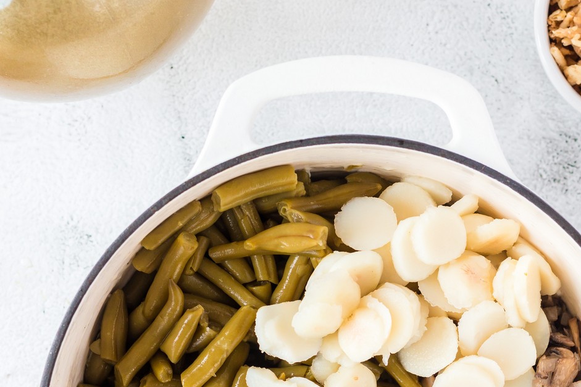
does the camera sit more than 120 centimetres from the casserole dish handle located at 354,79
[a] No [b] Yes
a

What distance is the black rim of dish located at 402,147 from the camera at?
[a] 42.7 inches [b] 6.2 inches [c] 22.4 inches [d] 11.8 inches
c

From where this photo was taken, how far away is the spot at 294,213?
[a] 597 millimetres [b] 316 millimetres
a

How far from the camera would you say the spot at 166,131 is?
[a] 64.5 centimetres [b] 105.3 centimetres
a

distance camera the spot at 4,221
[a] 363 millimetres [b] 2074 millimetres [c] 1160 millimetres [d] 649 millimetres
d

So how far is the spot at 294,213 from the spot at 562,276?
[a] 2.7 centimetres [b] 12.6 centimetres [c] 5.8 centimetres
b

